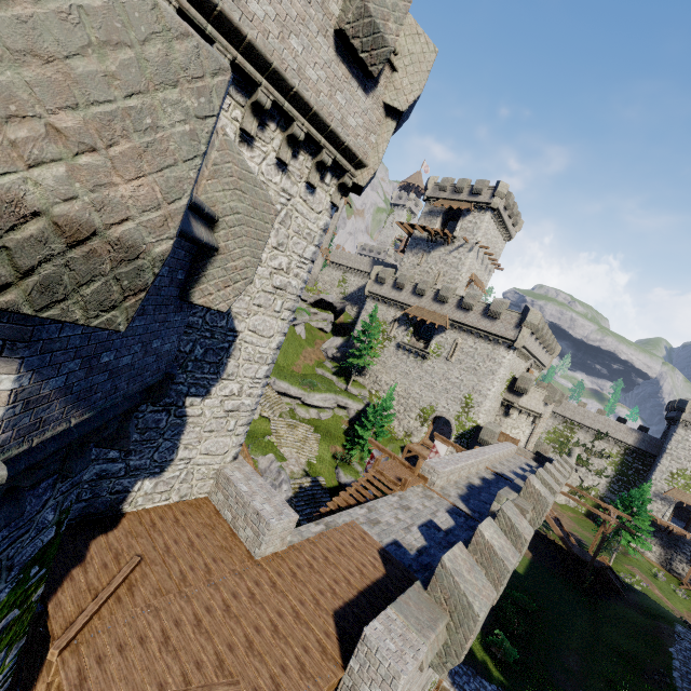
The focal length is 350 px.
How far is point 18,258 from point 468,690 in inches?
1068

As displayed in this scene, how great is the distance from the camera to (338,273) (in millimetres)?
68250

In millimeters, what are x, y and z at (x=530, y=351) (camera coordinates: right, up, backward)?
(20701, -664, -38625)

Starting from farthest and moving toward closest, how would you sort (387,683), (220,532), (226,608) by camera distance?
(220,532) > (226,608) > (387,683)

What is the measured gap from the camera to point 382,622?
6938 mm

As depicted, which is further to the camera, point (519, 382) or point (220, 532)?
point (519, 382)

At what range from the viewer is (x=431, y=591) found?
8148mm

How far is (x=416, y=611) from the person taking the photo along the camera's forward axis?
7.53 metres

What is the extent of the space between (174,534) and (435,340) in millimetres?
35220

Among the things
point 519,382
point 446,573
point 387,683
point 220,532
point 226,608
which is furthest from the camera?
point 519,382

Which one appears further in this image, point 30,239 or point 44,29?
point 30,239

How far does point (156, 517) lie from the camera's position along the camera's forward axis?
8.53 meters

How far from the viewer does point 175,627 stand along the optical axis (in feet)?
20.5

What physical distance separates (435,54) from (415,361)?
111 feet

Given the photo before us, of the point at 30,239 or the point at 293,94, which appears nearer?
the point at 30,239

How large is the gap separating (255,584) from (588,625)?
1370 inches

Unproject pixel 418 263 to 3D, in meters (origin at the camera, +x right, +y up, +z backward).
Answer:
(10.32, 11.55, -48.94)

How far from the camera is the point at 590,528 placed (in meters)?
52.9

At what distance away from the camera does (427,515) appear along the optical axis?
14.4 meters

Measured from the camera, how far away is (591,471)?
5700 centimetres

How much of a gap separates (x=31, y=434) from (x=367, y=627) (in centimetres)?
679

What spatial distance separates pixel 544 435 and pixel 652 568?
21.7 metres

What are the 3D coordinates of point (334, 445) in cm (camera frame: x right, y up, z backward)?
(-111, -982, -3397)
